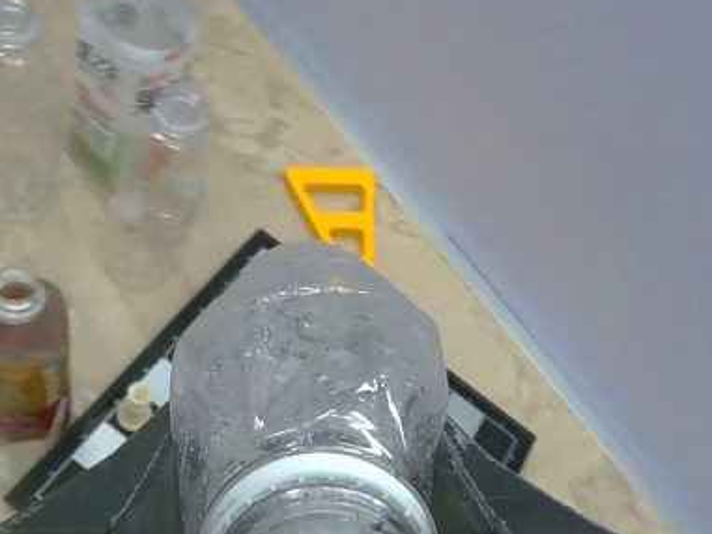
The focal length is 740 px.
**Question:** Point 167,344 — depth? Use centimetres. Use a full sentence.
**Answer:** Looking through the camera, point 167,344 is about 58.3 centimetres away.

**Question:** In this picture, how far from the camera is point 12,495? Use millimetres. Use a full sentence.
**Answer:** Seen from the camera, point 12,495 lies at a depth of 485 millimetres.

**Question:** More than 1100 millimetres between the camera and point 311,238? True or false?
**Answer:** false

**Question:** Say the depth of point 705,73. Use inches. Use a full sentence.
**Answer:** Relative to the camera, point 705,73 sits at a depth of 21.6 inches.

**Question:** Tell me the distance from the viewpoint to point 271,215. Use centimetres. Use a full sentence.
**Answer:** Seen from the camera, point 271,215 lies at a depth of 71.4 centimetres.

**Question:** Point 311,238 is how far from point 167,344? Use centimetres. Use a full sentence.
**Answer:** The Euclidean distance from point 167,344 to point 311,238 measures 19.3 centimetres.

